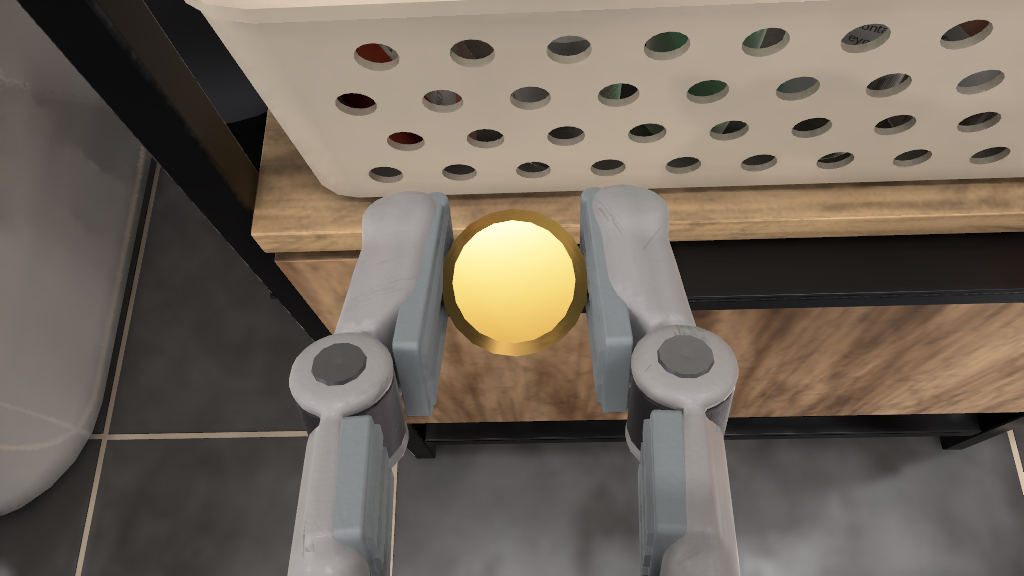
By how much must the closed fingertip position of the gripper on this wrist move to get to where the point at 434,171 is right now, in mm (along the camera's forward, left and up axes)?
(151, 28, 38)

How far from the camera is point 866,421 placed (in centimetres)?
68.4

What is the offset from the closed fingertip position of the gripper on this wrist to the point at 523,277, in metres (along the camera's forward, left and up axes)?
(-0.007, -0.001, -0.001)

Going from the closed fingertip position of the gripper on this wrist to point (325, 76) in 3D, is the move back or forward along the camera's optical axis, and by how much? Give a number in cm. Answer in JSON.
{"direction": "forward", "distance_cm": 9.8}

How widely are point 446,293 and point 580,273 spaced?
0.020m

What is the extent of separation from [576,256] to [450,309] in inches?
0.80

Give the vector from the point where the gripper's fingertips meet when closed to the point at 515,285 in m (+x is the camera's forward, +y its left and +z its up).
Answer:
(-0.007, 0.000, -0.002)

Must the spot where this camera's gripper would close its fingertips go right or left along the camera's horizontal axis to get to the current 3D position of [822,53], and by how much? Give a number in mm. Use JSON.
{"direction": "right", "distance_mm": 84}

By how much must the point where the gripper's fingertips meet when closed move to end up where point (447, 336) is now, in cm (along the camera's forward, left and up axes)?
(28.0, 3.4, -2.8)

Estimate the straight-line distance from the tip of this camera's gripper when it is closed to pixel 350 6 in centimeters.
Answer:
10.2

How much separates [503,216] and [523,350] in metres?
0.020

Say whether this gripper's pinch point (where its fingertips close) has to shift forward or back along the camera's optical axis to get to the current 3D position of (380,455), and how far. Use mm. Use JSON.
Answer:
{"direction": "back", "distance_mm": 29}

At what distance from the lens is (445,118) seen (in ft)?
0.784

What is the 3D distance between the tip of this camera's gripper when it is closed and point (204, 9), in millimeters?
126

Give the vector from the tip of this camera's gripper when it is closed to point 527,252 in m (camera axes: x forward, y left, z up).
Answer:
(-0.007, -0.002, 0.003)

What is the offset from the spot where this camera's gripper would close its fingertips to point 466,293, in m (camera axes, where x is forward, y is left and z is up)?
(-0.007, 0.007, -0.003)

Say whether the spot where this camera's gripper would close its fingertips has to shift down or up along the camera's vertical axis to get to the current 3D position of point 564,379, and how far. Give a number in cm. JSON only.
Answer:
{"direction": "down", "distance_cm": 5.9}

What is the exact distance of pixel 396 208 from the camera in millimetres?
119

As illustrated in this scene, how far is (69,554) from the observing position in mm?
748

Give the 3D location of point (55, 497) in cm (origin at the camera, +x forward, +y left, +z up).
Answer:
(77.0, 45.4, -20.8)
